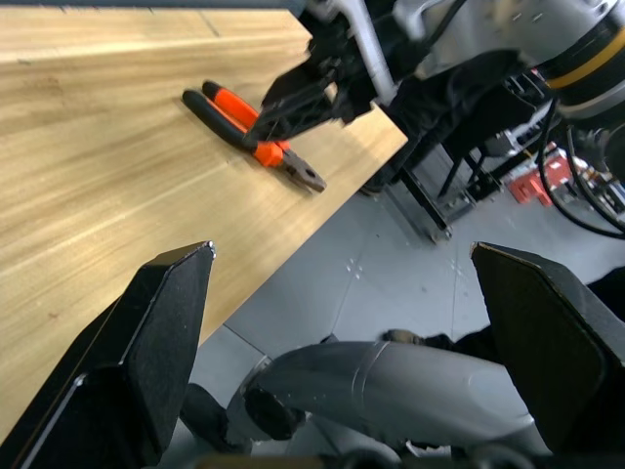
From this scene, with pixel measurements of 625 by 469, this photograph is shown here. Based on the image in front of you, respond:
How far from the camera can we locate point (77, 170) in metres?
0.24

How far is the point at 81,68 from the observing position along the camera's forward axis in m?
0.29

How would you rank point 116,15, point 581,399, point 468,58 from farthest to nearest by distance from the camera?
point 116,15
point 468,58
point 581,399

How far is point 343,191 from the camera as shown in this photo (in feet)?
1.37

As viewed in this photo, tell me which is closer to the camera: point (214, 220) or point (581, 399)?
point (581, 399)

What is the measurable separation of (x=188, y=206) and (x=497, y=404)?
30.8cm

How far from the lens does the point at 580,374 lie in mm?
65

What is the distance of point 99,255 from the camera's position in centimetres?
22.1

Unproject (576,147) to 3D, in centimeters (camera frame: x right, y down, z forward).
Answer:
(22.0, -7.4, 31.8)

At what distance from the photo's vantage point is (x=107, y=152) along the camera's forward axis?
10.34 inches

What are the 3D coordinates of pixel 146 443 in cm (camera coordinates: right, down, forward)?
(-3.0, 3.7, 6.9)

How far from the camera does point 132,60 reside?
329 mm

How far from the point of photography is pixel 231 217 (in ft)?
0.98

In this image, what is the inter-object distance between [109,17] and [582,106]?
39.3 cm

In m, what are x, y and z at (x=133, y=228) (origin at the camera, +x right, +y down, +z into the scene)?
(-0.113, -0.005, 0.243)

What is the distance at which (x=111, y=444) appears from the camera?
0.202 ft

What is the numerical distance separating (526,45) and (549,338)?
25.9cm

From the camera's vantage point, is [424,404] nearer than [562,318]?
No

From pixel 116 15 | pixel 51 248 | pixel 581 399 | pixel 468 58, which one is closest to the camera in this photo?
pixel 581 399

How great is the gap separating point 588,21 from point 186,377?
304 millimetres

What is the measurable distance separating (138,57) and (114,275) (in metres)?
0.22

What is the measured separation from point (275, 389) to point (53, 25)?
17.13 inches

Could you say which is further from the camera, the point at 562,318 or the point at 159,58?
the point at 159,58
